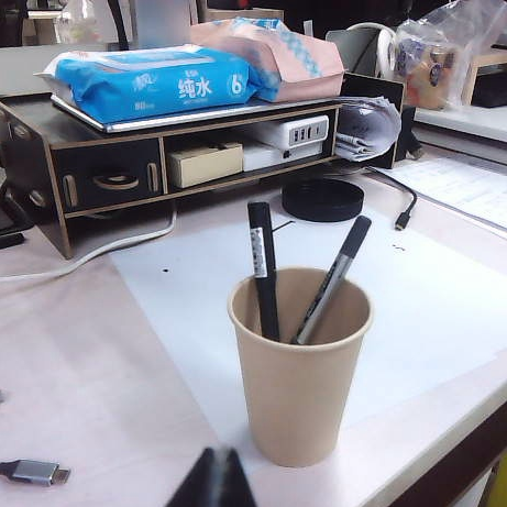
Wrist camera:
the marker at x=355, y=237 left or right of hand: Right.
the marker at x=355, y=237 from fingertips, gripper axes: 0.053 m to the right, 0.037 m down and 0.177 m forward.
